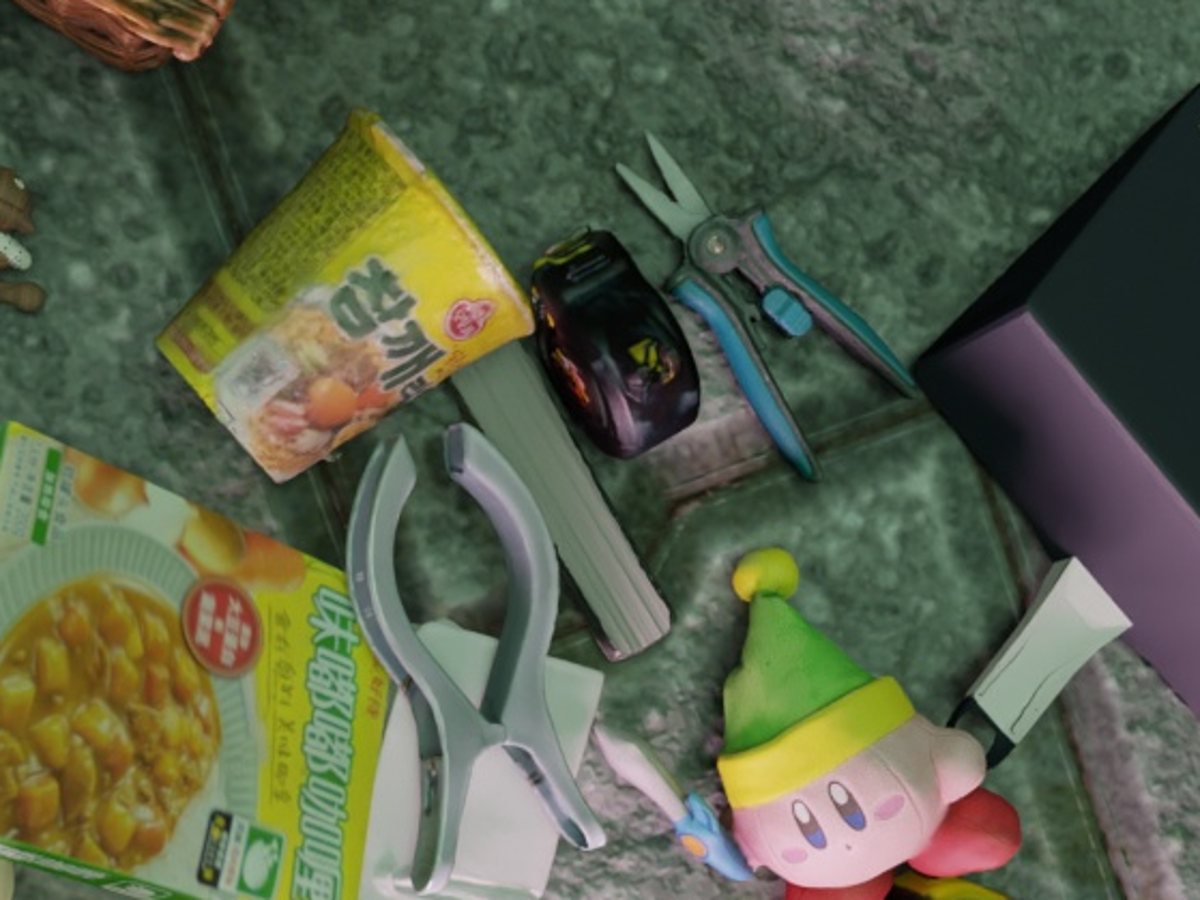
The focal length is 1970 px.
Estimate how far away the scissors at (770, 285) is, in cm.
75.7
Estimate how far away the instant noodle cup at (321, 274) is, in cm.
68.9
